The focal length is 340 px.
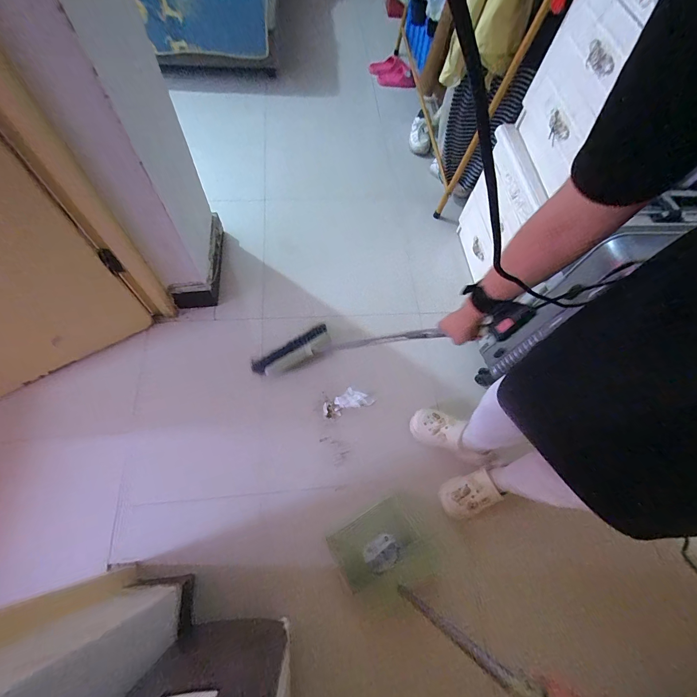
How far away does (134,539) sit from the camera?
0.90 meters

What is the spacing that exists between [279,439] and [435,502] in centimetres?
50.8

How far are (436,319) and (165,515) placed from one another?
3.534 ft

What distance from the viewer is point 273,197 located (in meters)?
1.46

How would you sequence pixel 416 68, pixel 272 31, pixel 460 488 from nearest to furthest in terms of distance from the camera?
pixel 460 488 → pixel 272 31 → pixel 416 68

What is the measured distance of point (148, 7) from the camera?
4.574ft

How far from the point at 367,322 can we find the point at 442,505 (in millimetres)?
668

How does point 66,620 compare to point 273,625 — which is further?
point 273,625

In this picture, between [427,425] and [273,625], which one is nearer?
[273,625]

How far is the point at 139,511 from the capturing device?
0.93 m

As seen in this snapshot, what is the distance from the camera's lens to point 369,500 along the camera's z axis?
102.5 centimetres

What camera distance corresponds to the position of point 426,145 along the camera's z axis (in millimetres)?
1581

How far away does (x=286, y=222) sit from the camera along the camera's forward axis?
1463mm

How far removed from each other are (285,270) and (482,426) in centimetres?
97.3

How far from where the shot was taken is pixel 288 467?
3.423 ft

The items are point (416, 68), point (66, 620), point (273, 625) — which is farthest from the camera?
point (416, 68)

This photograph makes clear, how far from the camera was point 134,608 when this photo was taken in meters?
0.72

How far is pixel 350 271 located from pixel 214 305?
57.3 centimetres

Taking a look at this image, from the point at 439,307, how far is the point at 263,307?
0.68 m

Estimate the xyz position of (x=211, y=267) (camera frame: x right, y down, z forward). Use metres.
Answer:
(-0.501, -0.297, 1.243)

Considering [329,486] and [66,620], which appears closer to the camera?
[66,620]

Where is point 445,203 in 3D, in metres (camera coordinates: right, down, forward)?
(0.404, -0.606, 1.422)

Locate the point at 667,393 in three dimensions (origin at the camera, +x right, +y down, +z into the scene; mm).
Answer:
(456, 64, 488)
